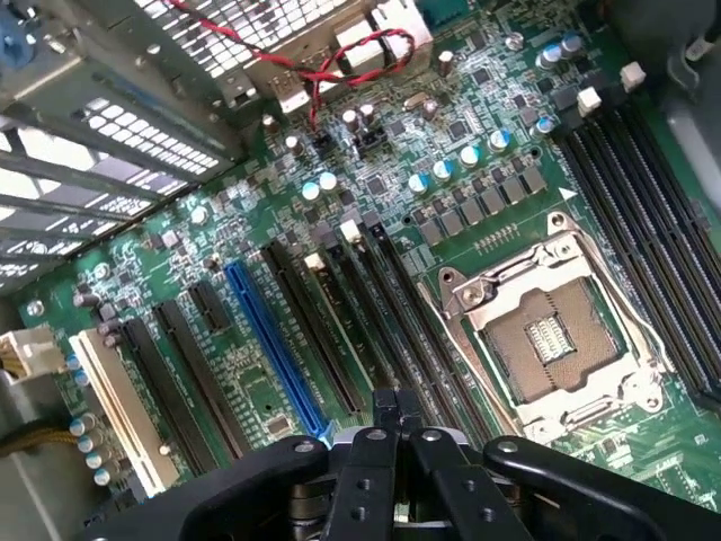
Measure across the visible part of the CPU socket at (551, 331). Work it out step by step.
Real size ~ 8.3 cm
Opposite edges: (515, 256), (594, 419)
Apparent size = sqrt((594 - 515)**2 + (419 - 256)**2) = 181 px
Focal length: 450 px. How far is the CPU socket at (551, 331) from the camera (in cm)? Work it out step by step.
Distance = focal length * real size / apparent size = 450 * 8.3 / 181 = 20.6 cm
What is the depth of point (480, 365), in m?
0.207
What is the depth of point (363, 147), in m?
0.200
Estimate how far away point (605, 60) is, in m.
0.200
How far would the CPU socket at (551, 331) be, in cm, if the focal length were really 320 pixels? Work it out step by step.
Distance = focal length * real size / apparent size = 320 * 8.3 / 181 = 14.7 cm
